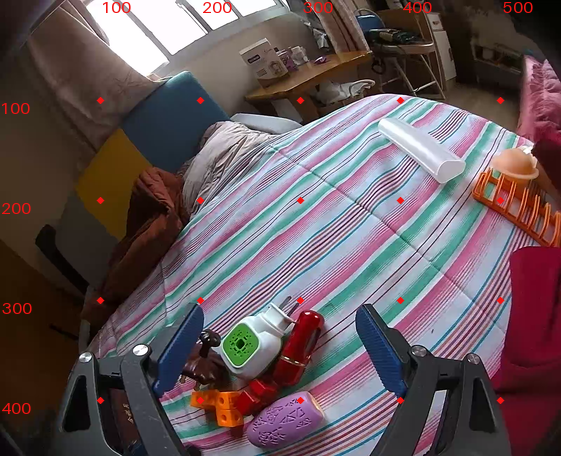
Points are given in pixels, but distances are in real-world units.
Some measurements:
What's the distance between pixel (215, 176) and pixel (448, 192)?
My estimate is 503 millimeters.

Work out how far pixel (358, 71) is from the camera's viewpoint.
Around 723 millimeters.

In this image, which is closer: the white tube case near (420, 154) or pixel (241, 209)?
The white tube case near (420, 154) is closest.

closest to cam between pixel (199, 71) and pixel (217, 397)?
Pixel (217, 397), it seems.

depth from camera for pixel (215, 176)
Depth: 521 millimeters.

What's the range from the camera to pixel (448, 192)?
It's roughly 191 millimeters from the lens.

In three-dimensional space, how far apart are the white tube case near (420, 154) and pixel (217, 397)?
Straight line: 359 millimeters.

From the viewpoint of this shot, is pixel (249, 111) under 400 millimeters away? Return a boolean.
False

